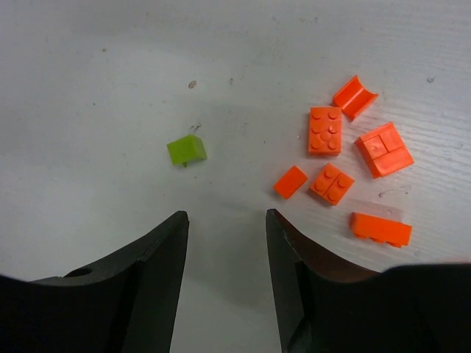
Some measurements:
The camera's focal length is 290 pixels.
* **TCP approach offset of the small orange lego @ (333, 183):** 9 mm
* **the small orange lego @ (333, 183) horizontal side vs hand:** Right
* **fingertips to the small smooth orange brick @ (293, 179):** 39 mm
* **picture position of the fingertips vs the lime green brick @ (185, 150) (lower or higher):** Lower
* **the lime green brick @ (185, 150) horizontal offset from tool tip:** Left: 23 mm
